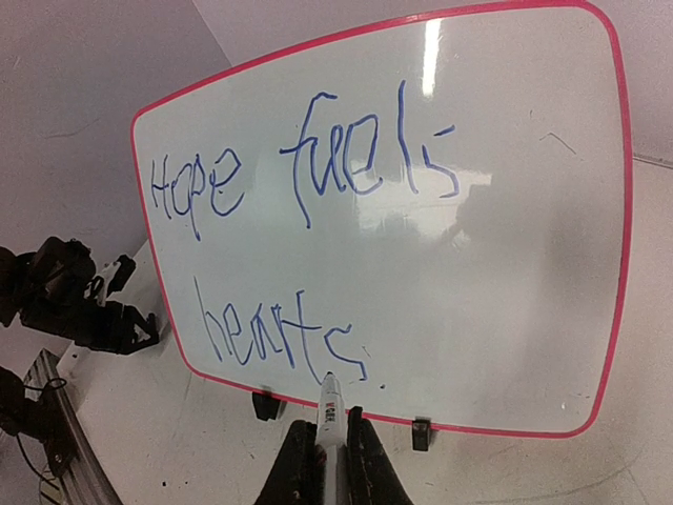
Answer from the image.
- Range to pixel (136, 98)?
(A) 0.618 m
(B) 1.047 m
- (A)
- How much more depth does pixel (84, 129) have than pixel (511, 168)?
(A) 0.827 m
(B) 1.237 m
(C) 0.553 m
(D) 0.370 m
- (D)
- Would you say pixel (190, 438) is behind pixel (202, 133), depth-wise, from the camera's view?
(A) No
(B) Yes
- (B)
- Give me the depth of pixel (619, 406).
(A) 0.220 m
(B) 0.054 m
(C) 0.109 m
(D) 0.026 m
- (A)
